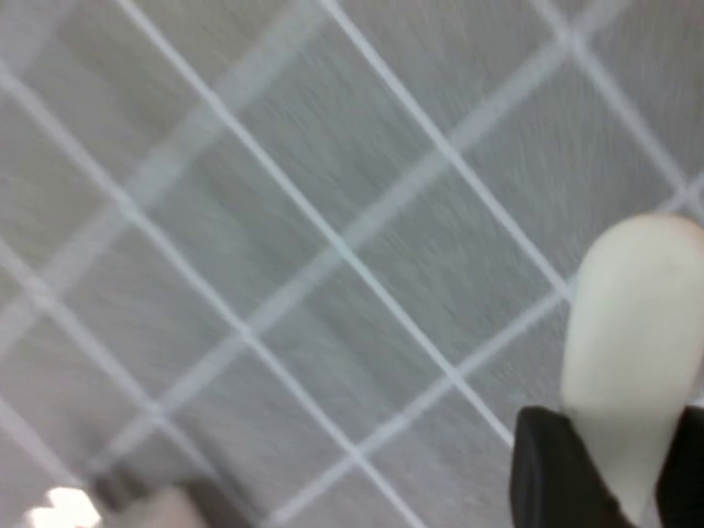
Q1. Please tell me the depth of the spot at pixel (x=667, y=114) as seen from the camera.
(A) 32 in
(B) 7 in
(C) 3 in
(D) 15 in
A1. B

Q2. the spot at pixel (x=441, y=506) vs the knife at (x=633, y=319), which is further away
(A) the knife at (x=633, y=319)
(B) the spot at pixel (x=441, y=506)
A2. B

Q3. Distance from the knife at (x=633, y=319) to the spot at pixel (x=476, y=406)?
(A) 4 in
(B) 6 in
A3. A

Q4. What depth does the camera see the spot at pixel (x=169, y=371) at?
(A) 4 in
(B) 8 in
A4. B

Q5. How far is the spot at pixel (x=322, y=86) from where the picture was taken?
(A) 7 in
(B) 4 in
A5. A

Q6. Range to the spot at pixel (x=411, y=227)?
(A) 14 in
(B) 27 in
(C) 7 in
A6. C

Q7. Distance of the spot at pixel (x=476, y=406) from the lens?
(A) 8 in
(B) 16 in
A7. A

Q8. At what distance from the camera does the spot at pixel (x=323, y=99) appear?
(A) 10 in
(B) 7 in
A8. B

